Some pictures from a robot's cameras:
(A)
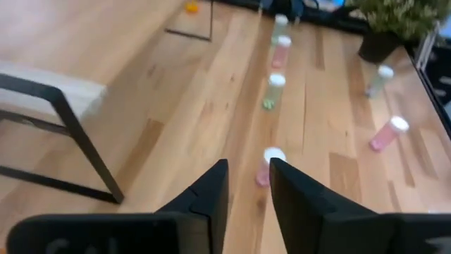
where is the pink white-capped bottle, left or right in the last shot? Right.
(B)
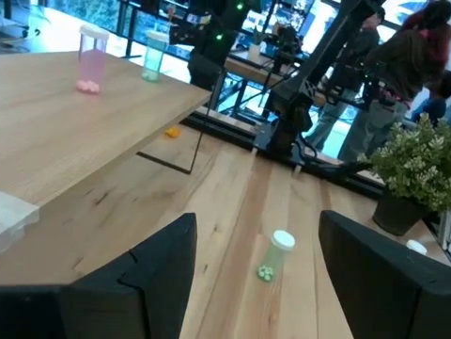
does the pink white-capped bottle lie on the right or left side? Left.
